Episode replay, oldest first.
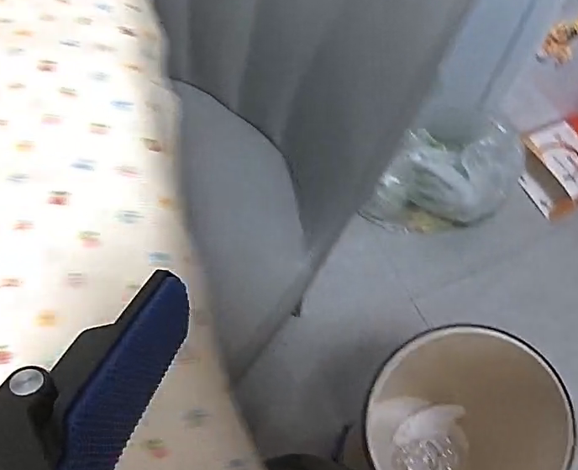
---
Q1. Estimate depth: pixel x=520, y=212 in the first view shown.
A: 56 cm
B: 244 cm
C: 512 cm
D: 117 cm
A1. D

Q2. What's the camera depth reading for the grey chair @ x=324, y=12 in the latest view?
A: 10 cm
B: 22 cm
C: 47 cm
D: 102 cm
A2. C

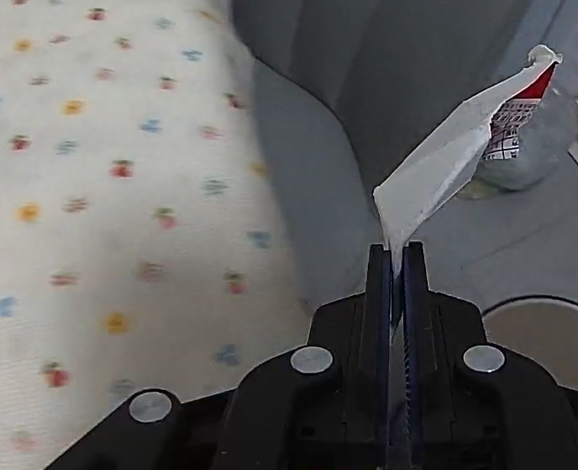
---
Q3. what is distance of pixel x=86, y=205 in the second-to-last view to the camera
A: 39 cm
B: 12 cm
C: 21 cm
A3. C

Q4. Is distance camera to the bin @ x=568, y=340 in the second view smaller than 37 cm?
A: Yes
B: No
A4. B

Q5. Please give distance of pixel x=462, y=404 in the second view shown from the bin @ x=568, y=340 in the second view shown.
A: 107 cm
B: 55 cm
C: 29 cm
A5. B

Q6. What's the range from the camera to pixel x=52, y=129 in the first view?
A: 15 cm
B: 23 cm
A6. B

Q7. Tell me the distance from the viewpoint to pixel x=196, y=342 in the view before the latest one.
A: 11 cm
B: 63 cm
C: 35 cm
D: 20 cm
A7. D

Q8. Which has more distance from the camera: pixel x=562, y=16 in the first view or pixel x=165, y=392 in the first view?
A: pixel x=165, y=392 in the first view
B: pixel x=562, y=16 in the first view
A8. B

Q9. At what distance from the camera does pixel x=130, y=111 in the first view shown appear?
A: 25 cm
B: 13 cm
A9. A

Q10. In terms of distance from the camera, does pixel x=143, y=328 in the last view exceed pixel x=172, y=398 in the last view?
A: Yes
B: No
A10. A

